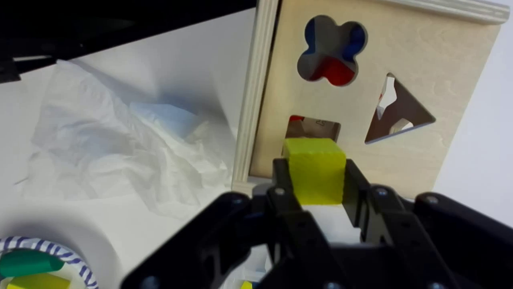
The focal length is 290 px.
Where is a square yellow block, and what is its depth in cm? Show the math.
Position in the image: (314, 155)
Opposite edges: (314, 138), (314, 204)
Span in pixels = 204 − 138 = 66 px
Physical span ≈ 3.7 cm
Depth = focal length × physical span ÷ span in pixels = 290 × 3.7 ÷ 66 = 16.3 cm
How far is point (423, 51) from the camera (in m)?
0.174
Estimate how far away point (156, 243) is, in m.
0.384
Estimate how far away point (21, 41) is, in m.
0.249
